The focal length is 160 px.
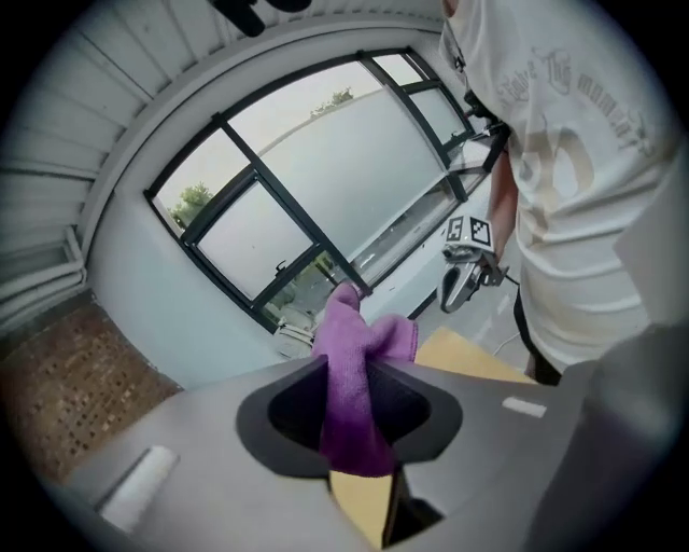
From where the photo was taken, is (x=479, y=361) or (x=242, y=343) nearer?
(x=479, y=361)

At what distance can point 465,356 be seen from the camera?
37.2 cm

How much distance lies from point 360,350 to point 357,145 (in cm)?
171.1

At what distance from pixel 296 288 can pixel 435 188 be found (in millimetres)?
1949

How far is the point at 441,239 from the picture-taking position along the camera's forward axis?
1438 millimetres

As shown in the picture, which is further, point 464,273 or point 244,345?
point 244,345

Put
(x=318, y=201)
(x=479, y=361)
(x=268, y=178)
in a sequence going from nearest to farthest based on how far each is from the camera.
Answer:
(x=479, y=361)
(x=268, y=178)
(x=318, y=201)

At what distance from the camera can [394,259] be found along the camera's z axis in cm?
166.6

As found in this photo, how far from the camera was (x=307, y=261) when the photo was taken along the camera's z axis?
53.56 inches

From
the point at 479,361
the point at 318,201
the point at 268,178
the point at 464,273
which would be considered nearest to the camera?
the point at 464,273

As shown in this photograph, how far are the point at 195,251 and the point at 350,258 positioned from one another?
4.479 ft

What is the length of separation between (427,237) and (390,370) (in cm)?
184.5

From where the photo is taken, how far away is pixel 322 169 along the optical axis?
124.4 centimetres

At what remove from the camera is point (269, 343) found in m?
1.24

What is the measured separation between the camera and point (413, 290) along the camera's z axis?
1375 millimetres

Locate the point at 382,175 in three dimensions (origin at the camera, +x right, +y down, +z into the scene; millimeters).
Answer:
(375, -957, 1391)

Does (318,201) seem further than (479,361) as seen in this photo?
Yes

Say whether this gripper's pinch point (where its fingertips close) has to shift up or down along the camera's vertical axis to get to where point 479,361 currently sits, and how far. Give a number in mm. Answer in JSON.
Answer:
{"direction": "down", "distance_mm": 182}

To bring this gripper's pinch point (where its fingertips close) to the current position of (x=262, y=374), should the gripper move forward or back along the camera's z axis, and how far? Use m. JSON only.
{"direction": "back", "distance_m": 0.045}

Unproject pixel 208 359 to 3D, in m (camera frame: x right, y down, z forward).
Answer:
(-1.140, 0.715, 1.041)

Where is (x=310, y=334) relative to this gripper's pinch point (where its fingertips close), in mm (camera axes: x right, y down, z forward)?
(-309, 494, 1309)

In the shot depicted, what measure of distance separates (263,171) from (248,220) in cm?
40.5

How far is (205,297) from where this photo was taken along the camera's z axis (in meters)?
0.96

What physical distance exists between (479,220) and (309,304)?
1522 millimetres

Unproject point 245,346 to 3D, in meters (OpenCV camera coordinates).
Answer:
(-0.766, 0.564, 1.104)

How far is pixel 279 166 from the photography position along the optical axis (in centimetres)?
114.6

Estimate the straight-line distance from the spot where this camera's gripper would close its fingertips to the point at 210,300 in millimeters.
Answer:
1328
